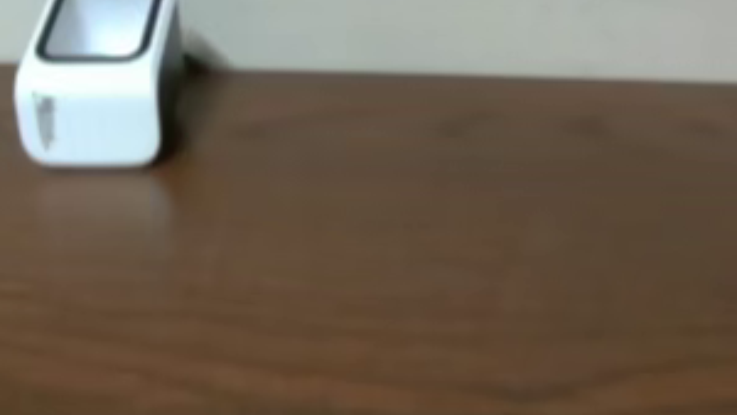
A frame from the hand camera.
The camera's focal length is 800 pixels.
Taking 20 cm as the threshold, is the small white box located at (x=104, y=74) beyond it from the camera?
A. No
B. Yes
B
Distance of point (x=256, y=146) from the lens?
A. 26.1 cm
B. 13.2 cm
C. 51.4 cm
C
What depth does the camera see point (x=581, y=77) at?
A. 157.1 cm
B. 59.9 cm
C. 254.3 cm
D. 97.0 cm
B
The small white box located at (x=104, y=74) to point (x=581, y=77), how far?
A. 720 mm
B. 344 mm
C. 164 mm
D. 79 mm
B
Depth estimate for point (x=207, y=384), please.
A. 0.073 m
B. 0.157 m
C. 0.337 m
C
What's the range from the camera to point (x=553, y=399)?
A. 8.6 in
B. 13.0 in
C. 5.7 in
B
